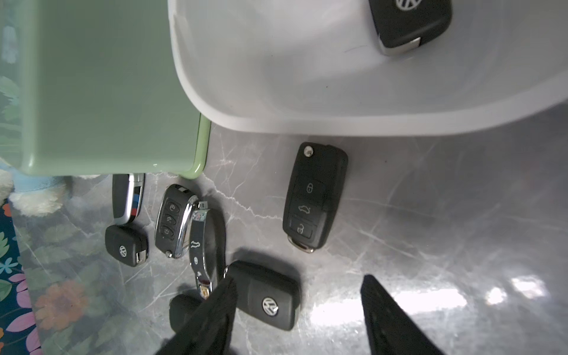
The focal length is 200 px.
### The three-button key located at (315, 197) sideways from the fingers: how far? Report lengths in inches.
0.5 inches to the right

### How deep is the three-button key located at (315, 197) relative to the fingertips, in the gripper's pointing direction?
A: 3.4 inches
B: 1.6 inches
C: 0.7 inches
B

### Gripper vs the three-button key located at (315, 197) in the camera picture: move up or move down to point straight at it?
A: up
B: down
A

